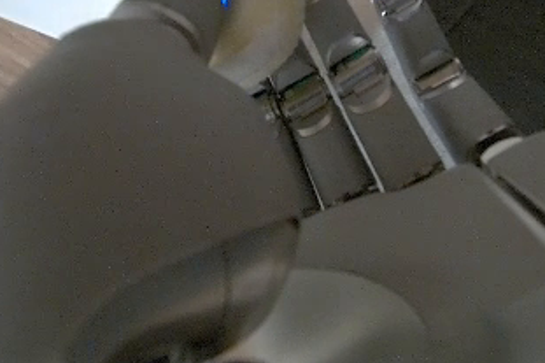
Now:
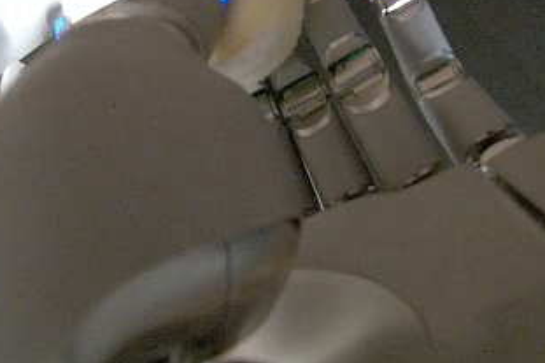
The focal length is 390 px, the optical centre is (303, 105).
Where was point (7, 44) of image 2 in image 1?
out of view
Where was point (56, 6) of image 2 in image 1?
out of view
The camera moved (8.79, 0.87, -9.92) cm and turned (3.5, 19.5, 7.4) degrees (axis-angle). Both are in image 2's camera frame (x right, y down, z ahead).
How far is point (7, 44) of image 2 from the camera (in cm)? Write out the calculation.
Same point in image 1: out of view, so can't triangulate
Estimated depth: about 33.0 cm
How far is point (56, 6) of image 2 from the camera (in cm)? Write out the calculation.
Same point in image 1: out of view, so can't triangulate
Estimated depth: about 34.4 cm
